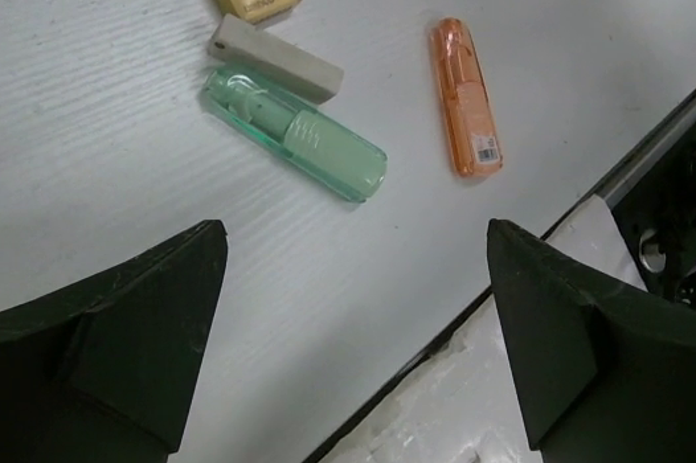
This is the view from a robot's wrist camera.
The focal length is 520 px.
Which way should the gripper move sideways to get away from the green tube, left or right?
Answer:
right
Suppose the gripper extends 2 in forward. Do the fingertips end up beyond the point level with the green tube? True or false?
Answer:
false
